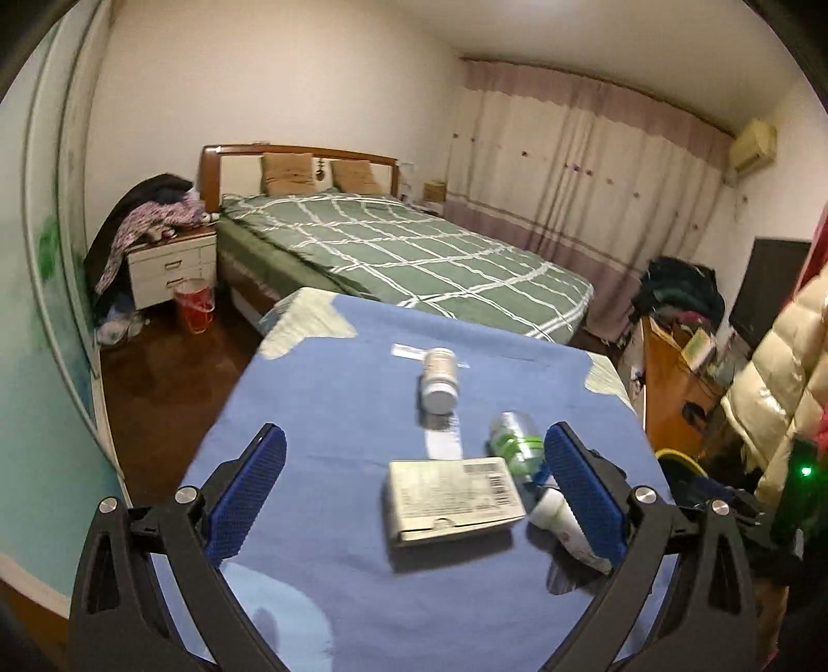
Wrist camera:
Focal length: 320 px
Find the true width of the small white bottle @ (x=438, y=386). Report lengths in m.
It's about 0.043 m across.
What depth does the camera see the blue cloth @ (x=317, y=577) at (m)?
I'd estimate 0.188 m.
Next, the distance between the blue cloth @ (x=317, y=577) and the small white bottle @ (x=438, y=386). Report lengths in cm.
~24.2 cm
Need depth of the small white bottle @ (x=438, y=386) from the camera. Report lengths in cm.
About 36.4 cm from the camera.
